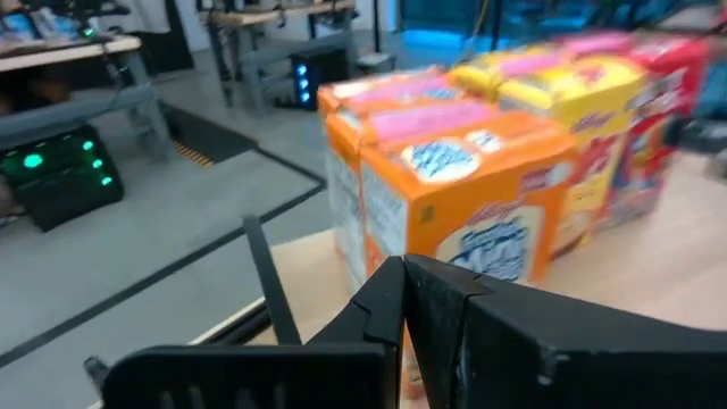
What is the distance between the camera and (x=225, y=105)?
3.25 metres

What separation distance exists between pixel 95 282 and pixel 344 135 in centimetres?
194.9

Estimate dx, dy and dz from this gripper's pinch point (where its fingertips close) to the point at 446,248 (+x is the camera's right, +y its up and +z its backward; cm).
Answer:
(1.9, 0.4, -2.5)

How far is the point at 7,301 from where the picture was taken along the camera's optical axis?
158.1cm

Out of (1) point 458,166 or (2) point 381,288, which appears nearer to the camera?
(2) point 381,288

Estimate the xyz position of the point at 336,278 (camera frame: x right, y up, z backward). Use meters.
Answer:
(-0.021, -0.051, -0.263)

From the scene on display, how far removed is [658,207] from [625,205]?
61 mm

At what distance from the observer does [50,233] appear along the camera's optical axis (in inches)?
79.12

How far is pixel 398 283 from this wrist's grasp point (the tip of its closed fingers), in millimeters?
29

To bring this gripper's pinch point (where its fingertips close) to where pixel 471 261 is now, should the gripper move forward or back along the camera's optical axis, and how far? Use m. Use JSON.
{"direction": "forward", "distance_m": 0.034}

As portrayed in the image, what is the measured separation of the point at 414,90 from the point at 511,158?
84 millimetres

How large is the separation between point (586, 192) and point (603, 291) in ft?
0.21

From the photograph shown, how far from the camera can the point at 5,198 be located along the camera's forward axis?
2007mm

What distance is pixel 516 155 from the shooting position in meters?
0.13

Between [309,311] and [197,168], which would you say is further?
[197,168]

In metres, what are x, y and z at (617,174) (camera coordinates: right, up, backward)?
(0.172, 0.023, -0.250)

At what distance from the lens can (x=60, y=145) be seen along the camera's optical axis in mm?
1846

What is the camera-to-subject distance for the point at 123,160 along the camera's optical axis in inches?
110.52

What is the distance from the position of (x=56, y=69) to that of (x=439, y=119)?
223.7 centimetres

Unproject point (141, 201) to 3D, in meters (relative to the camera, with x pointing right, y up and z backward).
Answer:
(-1.385, 0.039, -2.244)

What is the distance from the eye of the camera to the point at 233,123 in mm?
3137

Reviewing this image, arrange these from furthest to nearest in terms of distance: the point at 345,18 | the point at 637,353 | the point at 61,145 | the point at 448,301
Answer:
the point at 345,18 > the point at 61,145 > the point at 448,301 > the point at 637,353

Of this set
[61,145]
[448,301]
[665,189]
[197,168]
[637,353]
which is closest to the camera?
[637,353]

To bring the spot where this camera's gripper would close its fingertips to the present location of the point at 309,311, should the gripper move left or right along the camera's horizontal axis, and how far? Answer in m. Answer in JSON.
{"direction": "left", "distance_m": 0.047}

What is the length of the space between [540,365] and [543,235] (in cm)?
13.1

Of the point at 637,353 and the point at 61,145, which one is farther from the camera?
the point at 61,145

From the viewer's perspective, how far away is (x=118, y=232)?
1.98 meters
